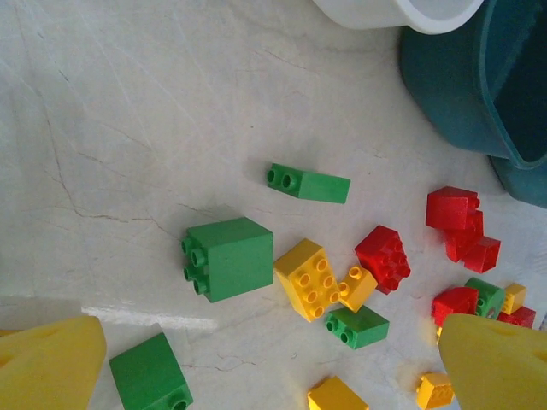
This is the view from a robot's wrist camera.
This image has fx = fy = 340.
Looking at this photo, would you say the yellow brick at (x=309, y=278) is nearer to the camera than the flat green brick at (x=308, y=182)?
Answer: no
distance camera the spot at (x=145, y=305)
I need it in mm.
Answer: about 187 mm
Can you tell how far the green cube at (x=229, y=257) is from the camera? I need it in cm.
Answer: about 17.1 cm
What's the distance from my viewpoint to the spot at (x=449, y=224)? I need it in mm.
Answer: about 303 mm
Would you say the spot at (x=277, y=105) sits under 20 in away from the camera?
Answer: yes
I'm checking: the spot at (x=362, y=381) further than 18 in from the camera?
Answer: no
